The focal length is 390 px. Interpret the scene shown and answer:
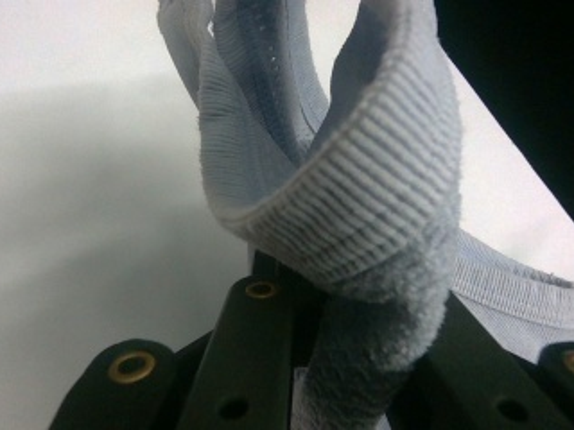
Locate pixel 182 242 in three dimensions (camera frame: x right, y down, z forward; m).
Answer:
(-0.056, 0.015, 0.205)

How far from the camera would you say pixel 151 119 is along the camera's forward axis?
0.752ft

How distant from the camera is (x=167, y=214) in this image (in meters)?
0.208

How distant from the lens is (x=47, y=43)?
0.712 feet

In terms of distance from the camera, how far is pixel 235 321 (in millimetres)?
69

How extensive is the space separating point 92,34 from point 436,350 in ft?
0.851

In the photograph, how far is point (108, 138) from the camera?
0.210 m

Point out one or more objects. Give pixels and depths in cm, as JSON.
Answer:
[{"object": "white sheet", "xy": [36, 180], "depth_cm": 18.4}, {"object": "garment", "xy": [350, 215], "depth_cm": 5.8}]

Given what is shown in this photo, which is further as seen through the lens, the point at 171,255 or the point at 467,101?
the point at 467,101

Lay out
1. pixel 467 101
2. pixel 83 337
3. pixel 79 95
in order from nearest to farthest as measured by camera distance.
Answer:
1. pixel 83 337
2. pixel 79 95
3. pixel 467 101

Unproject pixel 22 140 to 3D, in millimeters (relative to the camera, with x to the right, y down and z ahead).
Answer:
(-130, -37, 188)

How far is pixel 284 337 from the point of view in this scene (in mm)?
65

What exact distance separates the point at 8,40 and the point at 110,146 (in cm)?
7.9

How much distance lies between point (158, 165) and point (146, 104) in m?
0.042

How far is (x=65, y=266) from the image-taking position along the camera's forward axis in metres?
0.174

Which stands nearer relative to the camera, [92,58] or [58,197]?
[58,197]

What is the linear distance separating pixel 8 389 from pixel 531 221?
17.06 inches

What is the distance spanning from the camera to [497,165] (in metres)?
0.407
